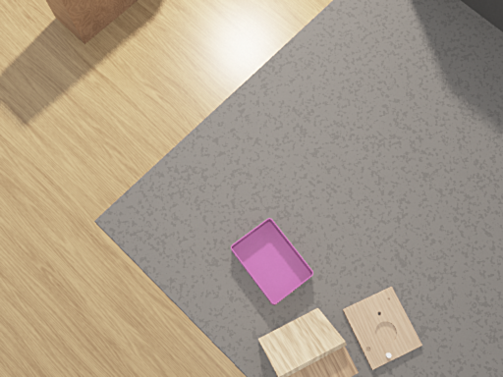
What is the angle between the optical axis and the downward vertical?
17°
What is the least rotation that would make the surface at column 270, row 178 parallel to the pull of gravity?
90°
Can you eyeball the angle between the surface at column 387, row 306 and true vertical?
90°
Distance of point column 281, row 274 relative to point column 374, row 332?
21 cm
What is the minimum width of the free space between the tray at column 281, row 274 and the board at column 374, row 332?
9 cm
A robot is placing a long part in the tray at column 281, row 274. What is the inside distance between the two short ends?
14 cm
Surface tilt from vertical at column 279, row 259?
90°
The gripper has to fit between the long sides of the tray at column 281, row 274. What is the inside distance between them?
10 cm
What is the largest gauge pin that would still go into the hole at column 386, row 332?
4 cm
